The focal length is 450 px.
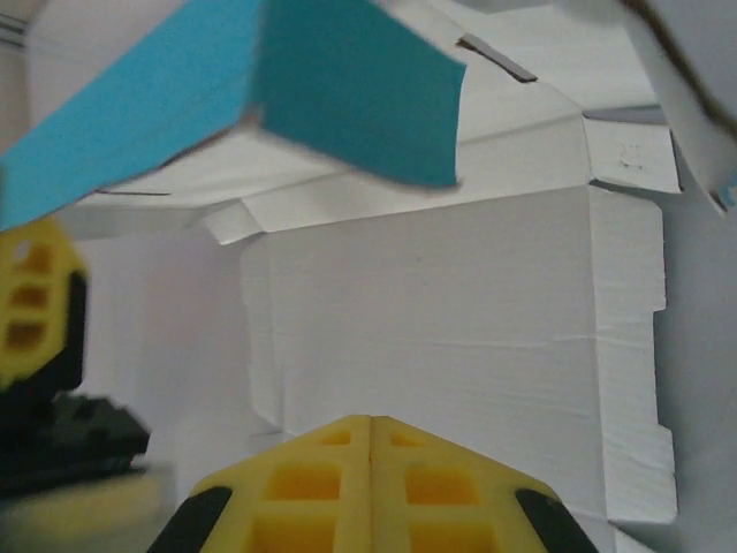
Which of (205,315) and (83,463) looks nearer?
(83,463)

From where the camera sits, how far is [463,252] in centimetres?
20.6

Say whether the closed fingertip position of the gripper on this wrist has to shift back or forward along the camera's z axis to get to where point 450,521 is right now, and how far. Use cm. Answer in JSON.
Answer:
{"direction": "back", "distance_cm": 3.5}

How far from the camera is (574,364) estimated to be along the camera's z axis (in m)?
0.18

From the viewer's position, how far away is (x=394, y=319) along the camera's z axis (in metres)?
0.23

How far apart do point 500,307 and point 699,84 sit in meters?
0.10

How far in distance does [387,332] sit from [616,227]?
0.384 ft

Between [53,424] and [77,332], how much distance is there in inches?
1.26

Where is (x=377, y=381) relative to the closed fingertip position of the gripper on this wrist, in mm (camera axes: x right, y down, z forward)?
(4, 22, 147)

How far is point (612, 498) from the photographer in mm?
169

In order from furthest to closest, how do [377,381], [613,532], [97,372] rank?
1. [97,372]
2. [377,381]
3. [613,532]

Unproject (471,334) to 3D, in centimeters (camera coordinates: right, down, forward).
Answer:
(4.8, 2.6, 20.5)

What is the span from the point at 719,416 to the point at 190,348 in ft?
1.10

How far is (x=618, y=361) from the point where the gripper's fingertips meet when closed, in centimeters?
11.7

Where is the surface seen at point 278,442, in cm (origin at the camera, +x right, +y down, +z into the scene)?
(-5.8, 10.9, 29.7)

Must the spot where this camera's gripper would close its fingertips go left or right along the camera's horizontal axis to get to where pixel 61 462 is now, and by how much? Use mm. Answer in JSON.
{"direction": "left", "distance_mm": 95}

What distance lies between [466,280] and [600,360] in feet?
0.21

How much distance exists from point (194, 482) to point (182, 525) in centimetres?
36.1

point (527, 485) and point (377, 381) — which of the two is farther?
point (377, 381)

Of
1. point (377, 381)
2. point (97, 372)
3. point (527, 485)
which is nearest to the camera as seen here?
point (527, 485)

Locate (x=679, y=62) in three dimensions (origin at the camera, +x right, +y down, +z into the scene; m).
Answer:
(0.106, -0.072, 0.151)

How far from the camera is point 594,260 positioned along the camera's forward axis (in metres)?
0.17

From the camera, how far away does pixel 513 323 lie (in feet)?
0.63

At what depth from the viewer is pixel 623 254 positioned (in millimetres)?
164

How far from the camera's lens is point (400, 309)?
0.23m

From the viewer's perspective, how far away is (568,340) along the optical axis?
0.583ft
